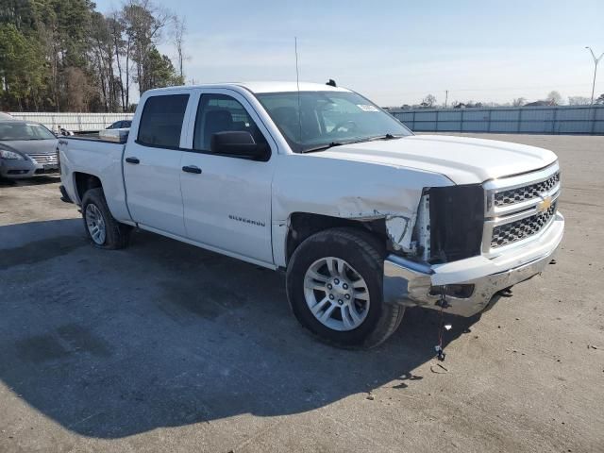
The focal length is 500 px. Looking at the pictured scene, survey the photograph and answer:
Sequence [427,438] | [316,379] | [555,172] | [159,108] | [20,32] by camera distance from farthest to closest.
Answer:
[20,32], [159,108], [555,172], [316,379], [427,438]

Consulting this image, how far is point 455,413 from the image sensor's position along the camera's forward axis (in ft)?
9.93

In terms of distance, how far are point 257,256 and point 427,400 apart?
6.28ft

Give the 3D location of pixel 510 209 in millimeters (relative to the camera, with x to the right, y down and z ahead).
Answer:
(1424, -113, 3393)

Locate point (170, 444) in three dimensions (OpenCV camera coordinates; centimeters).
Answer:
(-74, 123, 279)

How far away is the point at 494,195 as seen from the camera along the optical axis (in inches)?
129

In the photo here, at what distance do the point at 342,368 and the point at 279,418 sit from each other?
696 millimetres

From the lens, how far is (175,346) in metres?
3.91

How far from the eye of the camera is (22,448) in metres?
2.78

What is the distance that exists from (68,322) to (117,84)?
6308cm

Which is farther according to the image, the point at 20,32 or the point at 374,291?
the point at 20,32

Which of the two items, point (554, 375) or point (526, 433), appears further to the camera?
point (554, 375)

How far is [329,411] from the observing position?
10.1ft

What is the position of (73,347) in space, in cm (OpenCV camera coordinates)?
(-181, 96, 392)

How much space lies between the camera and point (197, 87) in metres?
4.95

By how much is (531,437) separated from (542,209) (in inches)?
67.4

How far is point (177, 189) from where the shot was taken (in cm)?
497

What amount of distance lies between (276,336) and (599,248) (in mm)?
4586

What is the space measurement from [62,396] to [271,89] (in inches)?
121

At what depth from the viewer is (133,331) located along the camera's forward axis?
4188mm

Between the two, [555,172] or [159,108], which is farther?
[159,108]

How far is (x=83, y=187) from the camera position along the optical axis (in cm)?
707

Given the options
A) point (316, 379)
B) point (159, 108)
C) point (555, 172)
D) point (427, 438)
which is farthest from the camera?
point (159, 108)
